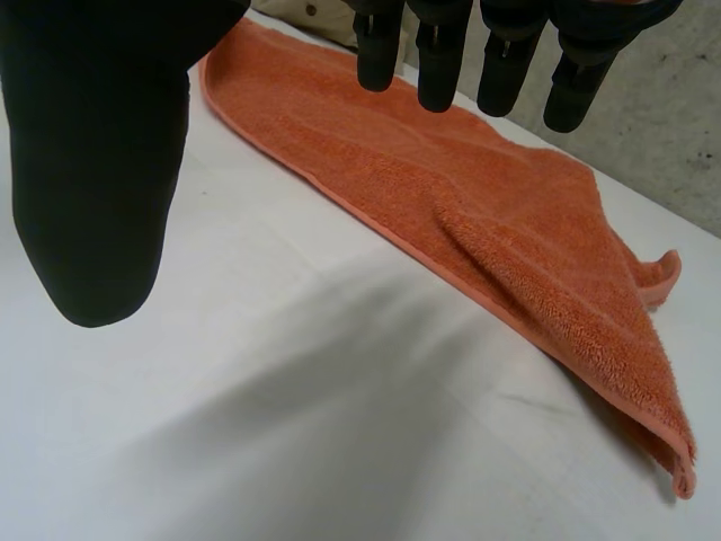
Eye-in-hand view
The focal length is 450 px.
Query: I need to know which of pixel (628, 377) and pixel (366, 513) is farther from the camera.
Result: pixel (628, 377)
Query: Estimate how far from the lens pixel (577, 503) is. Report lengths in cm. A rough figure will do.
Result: 19 centimeters
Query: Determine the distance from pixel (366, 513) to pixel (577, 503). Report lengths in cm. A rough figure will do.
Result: 10 centimeters
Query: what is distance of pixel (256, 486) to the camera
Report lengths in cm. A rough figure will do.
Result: 16 centimeters
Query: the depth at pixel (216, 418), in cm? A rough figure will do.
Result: 17 centimeters
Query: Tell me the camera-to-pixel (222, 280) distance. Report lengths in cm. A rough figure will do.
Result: 23 centimeters
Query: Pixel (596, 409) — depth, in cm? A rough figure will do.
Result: 23 centimeters
